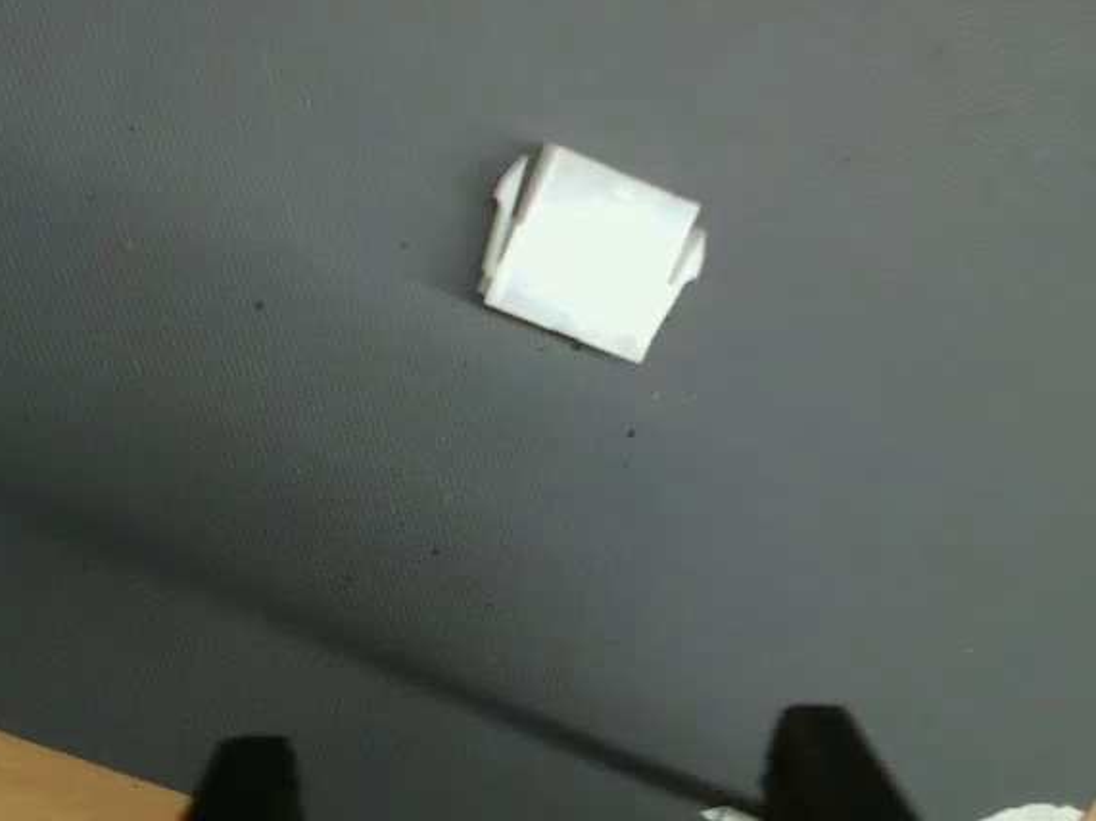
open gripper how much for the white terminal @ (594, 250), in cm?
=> 3.0 cm.
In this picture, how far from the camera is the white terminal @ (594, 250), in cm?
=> 16.7 cm.
